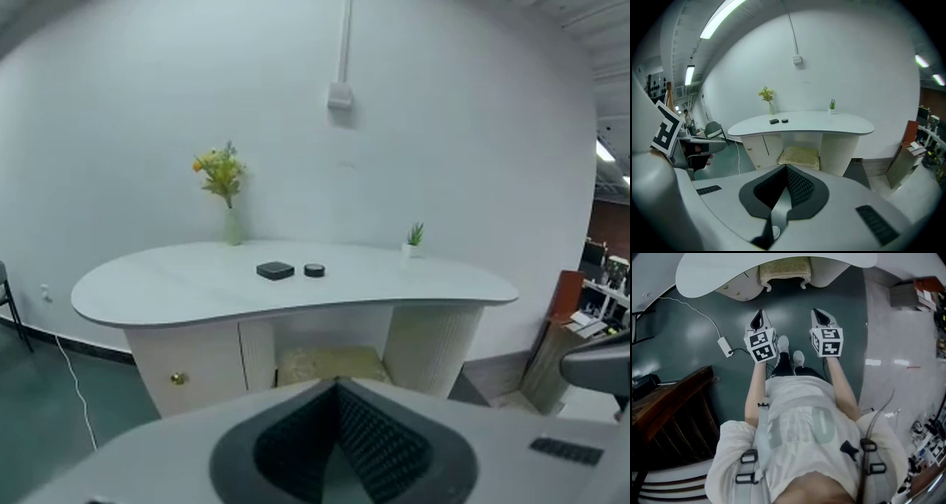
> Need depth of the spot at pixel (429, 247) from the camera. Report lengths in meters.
0.960 m
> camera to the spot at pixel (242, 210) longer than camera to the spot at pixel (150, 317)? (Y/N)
Y
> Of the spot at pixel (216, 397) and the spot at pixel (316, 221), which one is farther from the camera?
the spot at pixel (316, 221)
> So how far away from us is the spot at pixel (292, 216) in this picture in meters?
0.899 m
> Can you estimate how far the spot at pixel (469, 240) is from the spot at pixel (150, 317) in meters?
1.240 m
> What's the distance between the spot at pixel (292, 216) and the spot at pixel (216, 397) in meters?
0.688 m
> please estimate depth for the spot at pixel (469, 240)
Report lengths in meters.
0.961 m
